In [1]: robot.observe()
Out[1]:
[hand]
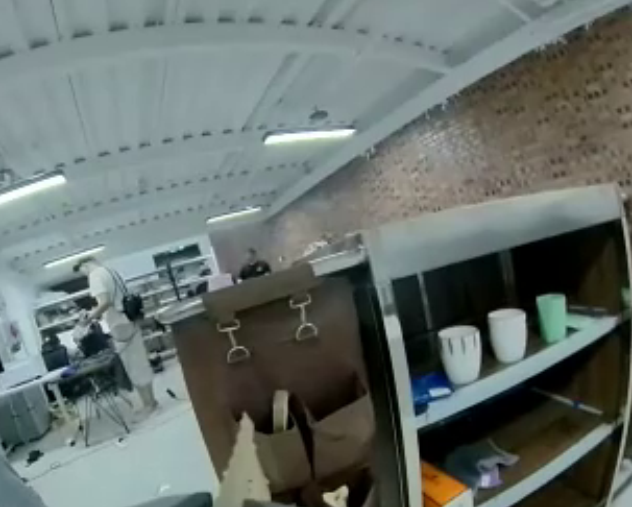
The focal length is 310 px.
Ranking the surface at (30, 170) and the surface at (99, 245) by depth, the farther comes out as the surface at (99, 245).
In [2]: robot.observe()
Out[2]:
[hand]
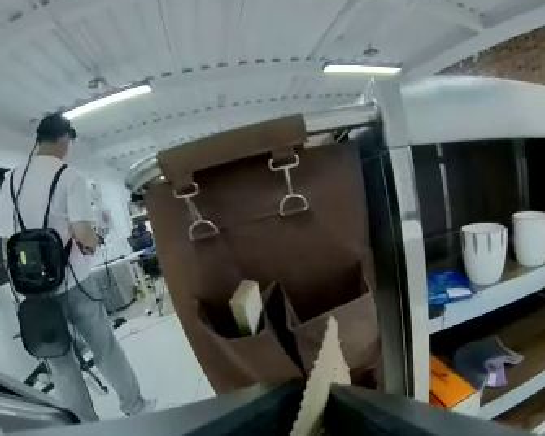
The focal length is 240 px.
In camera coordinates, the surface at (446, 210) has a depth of 0.64 m.
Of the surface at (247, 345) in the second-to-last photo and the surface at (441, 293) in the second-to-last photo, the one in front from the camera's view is the surface at (247, 345) in the second-to-last photo.
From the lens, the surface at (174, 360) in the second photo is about 1.80 m away.
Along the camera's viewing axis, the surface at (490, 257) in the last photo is 0.29 m out.
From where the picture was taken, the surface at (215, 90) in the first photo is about 2.94 m away.
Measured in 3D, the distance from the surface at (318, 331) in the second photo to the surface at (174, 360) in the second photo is 2.08 m.
